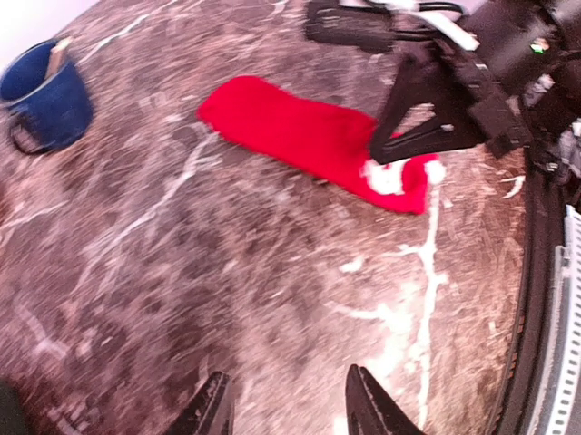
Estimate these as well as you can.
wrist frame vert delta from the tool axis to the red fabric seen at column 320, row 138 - up by 4.0 centimetres
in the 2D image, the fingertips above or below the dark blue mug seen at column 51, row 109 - below
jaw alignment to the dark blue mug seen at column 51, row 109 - left by 20.8 centimetres and up by 8.7 centimetres
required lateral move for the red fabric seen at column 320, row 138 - right
